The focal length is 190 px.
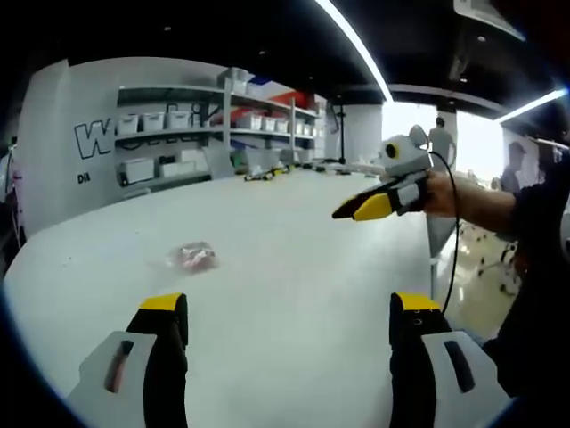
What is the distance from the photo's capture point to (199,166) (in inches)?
90.17

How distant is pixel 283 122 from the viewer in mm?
3150

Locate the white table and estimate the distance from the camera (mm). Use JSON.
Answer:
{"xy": [302, 241], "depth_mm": 382}

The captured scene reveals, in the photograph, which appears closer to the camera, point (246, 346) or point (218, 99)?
point (246, 346)

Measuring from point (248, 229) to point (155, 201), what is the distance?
1.984 ft

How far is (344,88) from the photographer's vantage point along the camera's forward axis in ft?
13.63

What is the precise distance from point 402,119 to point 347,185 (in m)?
4.56

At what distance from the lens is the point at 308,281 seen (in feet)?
0.86

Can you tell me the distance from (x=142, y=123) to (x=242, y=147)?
1.81 metres

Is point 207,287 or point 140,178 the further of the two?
point 140,178

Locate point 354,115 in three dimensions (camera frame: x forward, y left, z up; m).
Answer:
(4.595, -1.840, 2.817)

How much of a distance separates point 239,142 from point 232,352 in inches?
130.02

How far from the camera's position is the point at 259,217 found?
1.709 feet

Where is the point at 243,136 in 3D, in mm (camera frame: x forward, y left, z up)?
(3046, 801, 1367)

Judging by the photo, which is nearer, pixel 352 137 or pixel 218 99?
pixel 218 99

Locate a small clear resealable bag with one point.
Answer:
[193, 257]

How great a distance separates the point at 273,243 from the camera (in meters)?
0.37

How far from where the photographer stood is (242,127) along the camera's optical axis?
8.760 ft

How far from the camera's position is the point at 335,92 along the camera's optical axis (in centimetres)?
438.4
